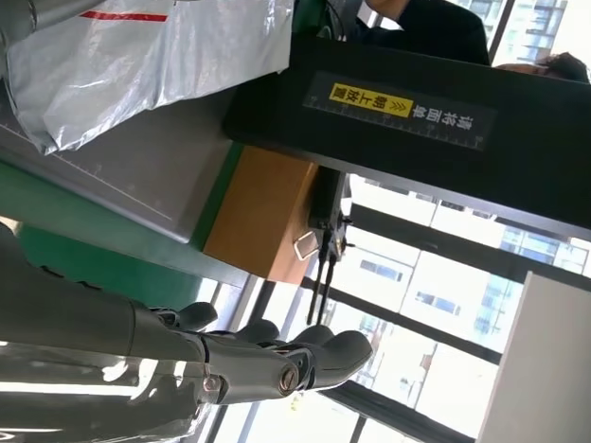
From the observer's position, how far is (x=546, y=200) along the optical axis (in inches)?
16.63

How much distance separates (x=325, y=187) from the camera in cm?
65.8

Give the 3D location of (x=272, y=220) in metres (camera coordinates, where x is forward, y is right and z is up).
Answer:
(0.617, -0.036, 0.002)

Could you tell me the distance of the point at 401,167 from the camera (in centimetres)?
46.3

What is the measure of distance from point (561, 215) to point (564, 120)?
10.1 centimetres

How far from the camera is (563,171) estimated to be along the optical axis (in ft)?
1.397

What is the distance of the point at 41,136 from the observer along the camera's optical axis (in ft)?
0.850

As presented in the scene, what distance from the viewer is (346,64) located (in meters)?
0.507

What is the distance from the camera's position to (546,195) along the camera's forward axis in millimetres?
423

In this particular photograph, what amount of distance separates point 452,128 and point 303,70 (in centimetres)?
19.1

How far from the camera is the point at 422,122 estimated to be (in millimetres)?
470

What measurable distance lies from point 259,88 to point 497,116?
0.276 metres

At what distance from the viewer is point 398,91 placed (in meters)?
0.485

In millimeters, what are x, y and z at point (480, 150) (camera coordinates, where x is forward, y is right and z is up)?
(449, 195, 76)

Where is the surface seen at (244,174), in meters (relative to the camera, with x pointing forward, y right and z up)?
(0.643, -0.081, 0.074)

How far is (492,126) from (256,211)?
33.3cm

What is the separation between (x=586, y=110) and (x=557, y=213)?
11.4 cm

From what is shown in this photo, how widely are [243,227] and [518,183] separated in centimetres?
36.4
